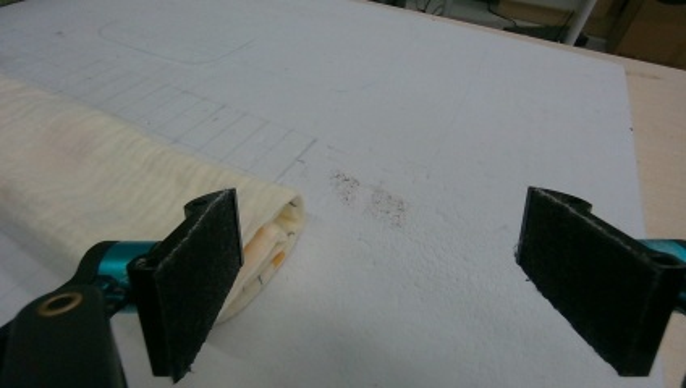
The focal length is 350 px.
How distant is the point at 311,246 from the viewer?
0.573ft

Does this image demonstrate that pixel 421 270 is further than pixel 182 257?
Yes

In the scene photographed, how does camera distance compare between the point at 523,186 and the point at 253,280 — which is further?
the point at 523,186

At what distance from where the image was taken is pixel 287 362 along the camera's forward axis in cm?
13.6

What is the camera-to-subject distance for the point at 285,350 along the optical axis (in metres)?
0.139

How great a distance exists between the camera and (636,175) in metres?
0.222

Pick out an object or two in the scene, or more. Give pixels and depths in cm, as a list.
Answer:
- towel (97, 162): 18.5 cm

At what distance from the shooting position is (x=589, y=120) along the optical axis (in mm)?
264

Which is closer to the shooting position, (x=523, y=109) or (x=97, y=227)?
(x=97, y=227)

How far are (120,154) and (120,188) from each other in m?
0.024

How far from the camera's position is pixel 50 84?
0.268 metres

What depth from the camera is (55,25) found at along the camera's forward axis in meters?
0.344

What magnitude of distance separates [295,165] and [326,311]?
96 mm

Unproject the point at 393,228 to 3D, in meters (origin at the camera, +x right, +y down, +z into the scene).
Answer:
(0.027, 0.018, 0.185)

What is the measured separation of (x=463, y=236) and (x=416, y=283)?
4.0cm

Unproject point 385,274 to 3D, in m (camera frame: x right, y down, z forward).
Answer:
(0.020, 0.038, 0.166)

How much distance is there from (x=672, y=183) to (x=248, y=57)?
326 millimetres

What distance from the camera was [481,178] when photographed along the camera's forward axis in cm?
21.5
